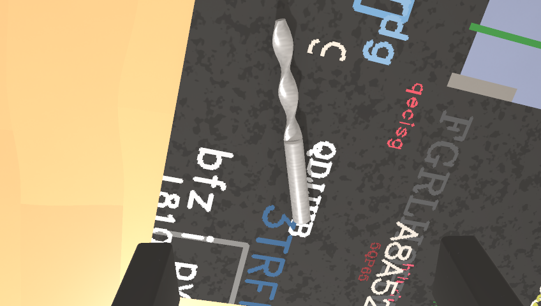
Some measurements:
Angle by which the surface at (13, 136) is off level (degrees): 0
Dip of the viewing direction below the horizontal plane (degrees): 68
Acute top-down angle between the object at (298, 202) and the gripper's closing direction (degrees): 85
